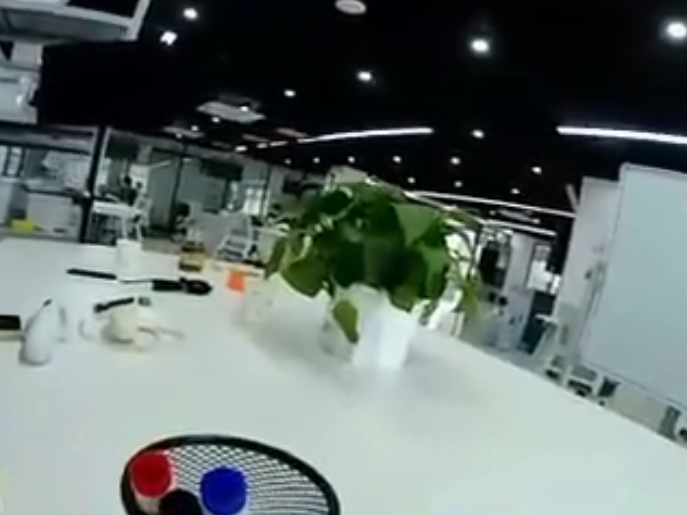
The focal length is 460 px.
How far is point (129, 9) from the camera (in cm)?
300.9
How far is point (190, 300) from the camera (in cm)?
97.4
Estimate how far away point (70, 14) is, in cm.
167.9
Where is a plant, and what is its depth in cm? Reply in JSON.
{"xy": [357, 233], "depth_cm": 66.5}
